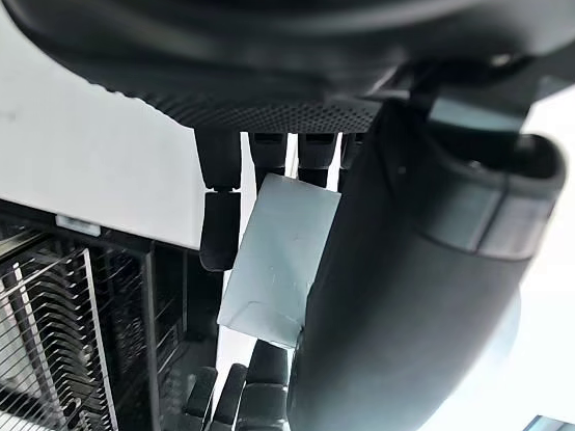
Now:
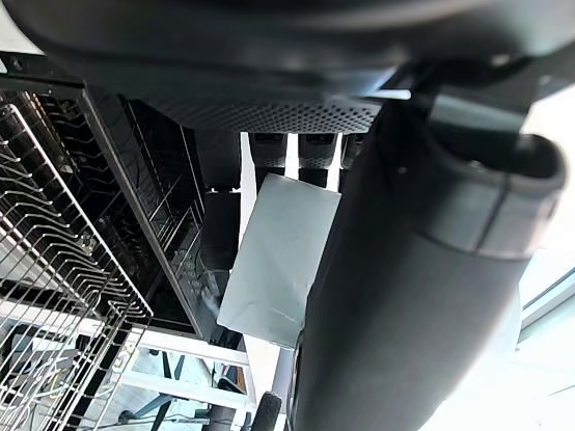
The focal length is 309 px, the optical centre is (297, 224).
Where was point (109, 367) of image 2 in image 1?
out of view
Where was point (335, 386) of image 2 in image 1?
on the gripper
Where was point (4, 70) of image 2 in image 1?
[99, 231]
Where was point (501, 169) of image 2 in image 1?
on the gripper
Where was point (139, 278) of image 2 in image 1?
[119, 390]
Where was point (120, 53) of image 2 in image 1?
on the gripper
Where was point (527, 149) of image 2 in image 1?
on the gripper
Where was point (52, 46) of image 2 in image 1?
on the gripper
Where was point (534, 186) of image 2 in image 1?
on the gripper
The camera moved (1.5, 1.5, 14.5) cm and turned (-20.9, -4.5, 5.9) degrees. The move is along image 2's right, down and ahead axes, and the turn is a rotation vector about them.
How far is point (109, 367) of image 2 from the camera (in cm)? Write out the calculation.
In image 1: out of view, so can't triangulate
Estimated depth ≈ 60.0 cm
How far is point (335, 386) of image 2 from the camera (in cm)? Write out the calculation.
In image 1: it moves with the camera, so can't triangulate
Estimated depth ≈ 6.3 cm
